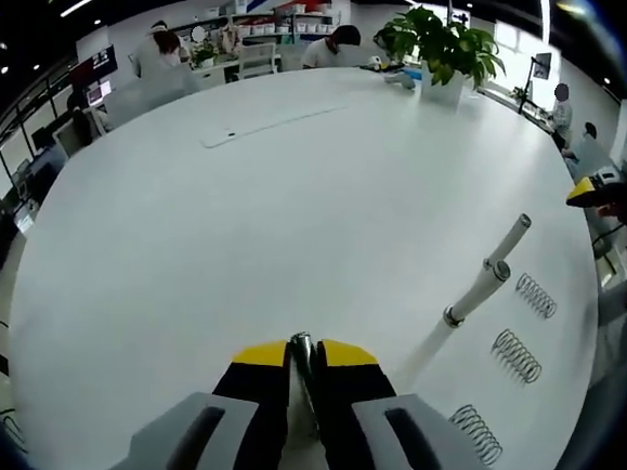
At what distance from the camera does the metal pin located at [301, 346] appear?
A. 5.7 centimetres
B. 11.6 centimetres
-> B. 11.6 centimetres
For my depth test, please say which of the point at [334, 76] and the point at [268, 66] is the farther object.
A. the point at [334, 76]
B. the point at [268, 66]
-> B. the point at [268, 66]
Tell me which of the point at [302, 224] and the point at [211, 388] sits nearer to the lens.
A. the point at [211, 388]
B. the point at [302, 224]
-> A. the point at [211, 388]
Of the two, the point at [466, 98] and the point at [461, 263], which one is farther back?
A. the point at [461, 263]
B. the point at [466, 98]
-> B. the point at [466, 98]
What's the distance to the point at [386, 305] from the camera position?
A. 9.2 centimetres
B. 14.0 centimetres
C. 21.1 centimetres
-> B. 14.0 centimetres
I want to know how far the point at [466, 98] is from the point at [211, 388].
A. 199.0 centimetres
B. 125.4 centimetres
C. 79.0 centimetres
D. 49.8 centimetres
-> B. 125.4 centimetres
